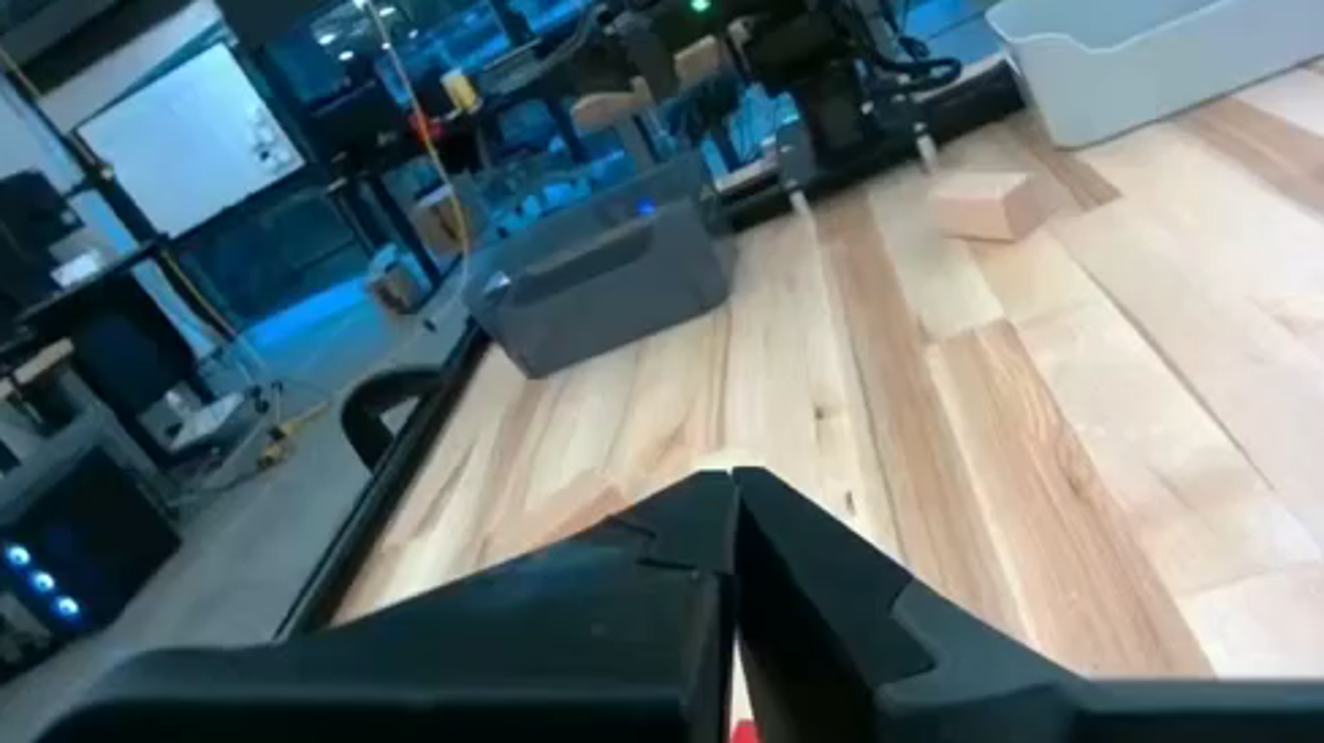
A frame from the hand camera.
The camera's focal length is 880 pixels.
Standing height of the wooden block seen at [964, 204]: 2.8 centimeters
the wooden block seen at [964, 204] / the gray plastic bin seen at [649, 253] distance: 21.3 centimeters
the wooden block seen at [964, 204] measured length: 6.7 centimeters
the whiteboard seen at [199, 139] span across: 84.5 centimeters
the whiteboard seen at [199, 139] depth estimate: 443.7 centimeters
